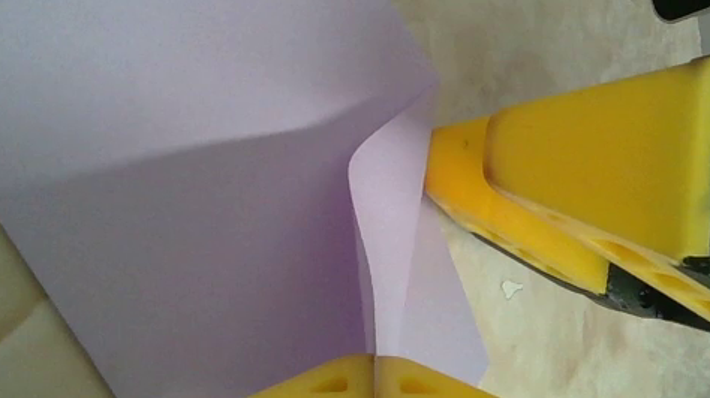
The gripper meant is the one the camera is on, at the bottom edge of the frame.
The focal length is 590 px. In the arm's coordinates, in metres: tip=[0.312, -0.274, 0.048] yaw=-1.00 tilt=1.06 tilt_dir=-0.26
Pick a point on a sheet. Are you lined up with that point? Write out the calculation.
Sheet: pixel (156, 78)
Spot straight below the gripper: (237, 367)
Error right in the image ≈ -0.021 m
Error up in the image ≈ 0.052 m
Image right, in the arm's axes = (cos(yaw), sin(yaw)) = (cos(-1.00), sin(-1.00)) = (0.540, -0.841)
Image up, in the arm's axes = (-sin(yaw), cos(yaw)) = (0.841, 0.540)
Move = error right × image right + error up × image up = -0.021 × (0.540, -0.841) + 0.052 × (0.841, 0.540) = (0.032, 0.046) m
New position = tip + move = (0.312, -0.274) + (0.032, 0.046) = (0.344, -0.228) m
Distance to move = √(0.032² + 0.046²) = 0.056 m
Lined up (within 0.02 m)? 0.056 ≥ 0.02, so no
